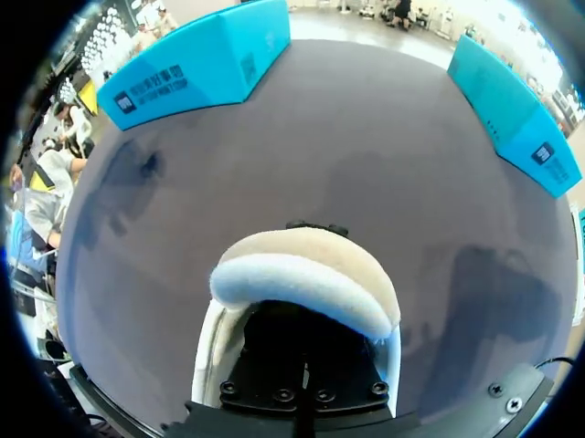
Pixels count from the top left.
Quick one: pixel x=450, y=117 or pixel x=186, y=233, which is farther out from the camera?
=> In this photo, of pixel x=186, y=233 and pixel x=450, y=117, the more distant one is pixel x=450, y=117.
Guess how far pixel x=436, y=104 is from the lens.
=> Seen from the camera, pixel x=436, y=104 lies at a depth of 21.4 centimeters.
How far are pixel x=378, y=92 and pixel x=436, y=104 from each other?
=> Pixel x=378, y=92 and pixel x=436, y=104 are 10.7 centimeters apart.
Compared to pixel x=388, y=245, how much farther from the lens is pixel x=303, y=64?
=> In this image, pixel x=303, y=64 is behind pixel x=388, y=245 by roughly 10.5 centimeters.
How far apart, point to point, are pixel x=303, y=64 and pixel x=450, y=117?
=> Pixel x=303, y=64 and pixel x=450, y=117 are 26.6 centimeters apart.
